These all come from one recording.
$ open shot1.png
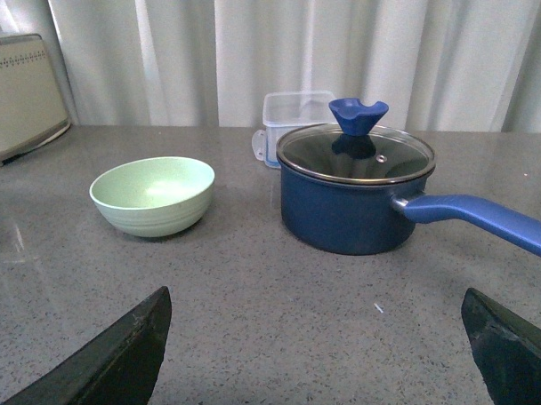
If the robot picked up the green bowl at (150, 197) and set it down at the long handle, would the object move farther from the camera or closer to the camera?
closer
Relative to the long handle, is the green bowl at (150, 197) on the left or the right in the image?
left
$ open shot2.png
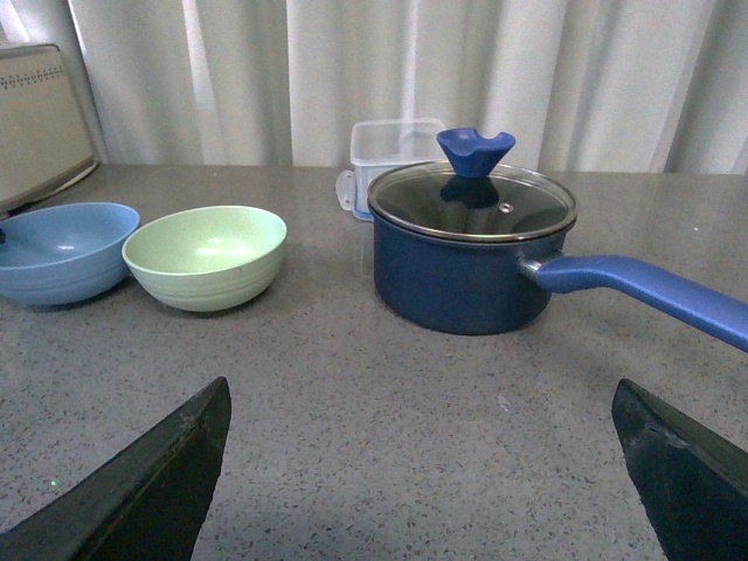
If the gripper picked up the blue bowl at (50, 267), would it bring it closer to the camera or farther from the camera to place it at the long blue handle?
closer
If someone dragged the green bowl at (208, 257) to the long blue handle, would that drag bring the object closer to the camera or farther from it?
closer
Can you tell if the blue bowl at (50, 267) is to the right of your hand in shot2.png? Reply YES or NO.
NO
